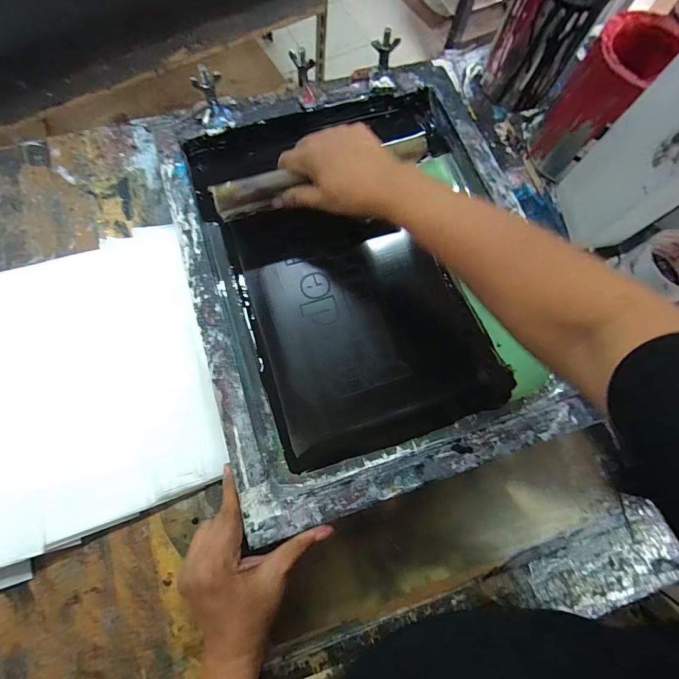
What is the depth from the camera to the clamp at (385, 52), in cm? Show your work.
Opposite edges: (388, 27), (383, 72)
True size across the line of sight ≈ 5.9 cm
Apparent size = √((388 - 383)² + (72 - 27)²) = 45 px
Focal length ≈ 370 px
Depth = focal length · true size / apparent size = 370 · 5.9 / 45 = 48.5 cm
